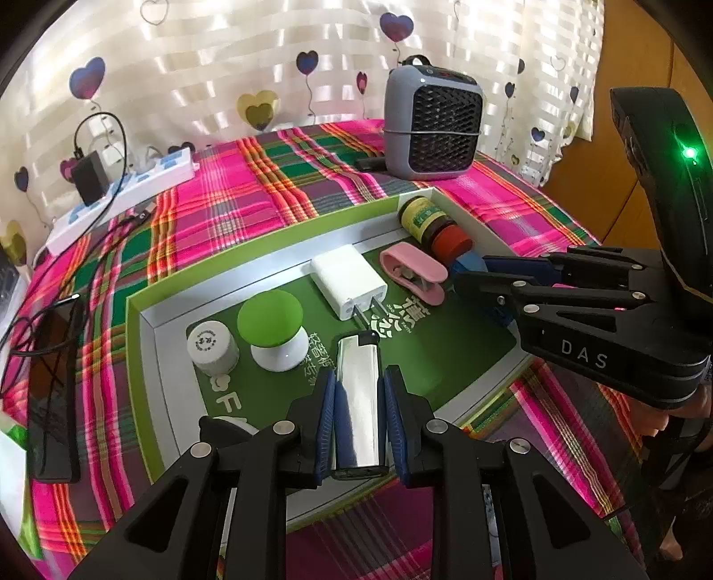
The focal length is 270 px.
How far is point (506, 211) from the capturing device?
26.2 cm

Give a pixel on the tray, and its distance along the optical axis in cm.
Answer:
[137, 330], 12.5 cm

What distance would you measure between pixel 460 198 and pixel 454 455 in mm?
260

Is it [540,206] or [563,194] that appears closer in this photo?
[540,206]

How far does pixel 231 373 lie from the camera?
138 millimetres

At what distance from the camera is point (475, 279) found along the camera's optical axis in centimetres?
14.4

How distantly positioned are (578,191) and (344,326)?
1.01 metres

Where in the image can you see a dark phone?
(53,388)

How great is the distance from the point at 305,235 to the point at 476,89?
24.1cm

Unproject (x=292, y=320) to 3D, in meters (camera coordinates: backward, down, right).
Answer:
(-0.128, 0.008, -0.030)

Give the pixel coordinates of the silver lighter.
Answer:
(357, 401)

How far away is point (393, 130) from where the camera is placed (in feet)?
0.75

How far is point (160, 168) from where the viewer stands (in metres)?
0.26

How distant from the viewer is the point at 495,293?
127 mm

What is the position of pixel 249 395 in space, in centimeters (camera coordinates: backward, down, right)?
(-13.2, 4.9, -5.6)

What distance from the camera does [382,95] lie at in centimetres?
41.6

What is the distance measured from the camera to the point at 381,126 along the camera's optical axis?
1.374 ft

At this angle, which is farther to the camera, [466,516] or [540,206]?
[540,206]

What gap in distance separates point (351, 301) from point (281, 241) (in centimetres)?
6.0

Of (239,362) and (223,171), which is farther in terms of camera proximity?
(223,171)
